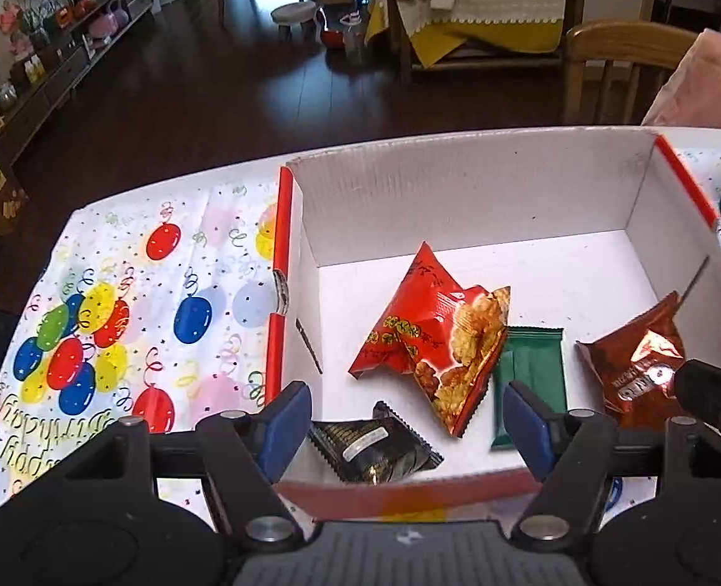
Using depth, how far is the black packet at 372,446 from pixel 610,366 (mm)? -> 151
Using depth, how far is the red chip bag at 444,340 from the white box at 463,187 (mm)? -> 124
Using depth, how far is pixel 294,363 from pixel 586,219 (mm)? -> 266
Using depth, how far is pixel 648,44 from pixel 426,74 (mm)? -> 1469
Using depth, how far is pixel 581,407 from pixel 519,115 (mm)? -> 1687
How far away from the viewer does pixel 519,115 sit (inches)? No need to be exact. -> 67
